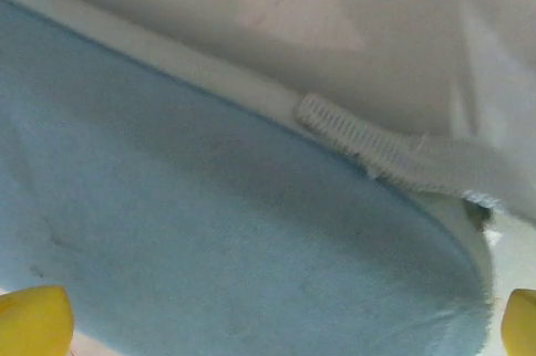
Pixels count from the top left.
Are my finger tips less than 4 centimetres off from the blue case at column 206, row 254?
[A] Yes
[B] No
[A] Yes
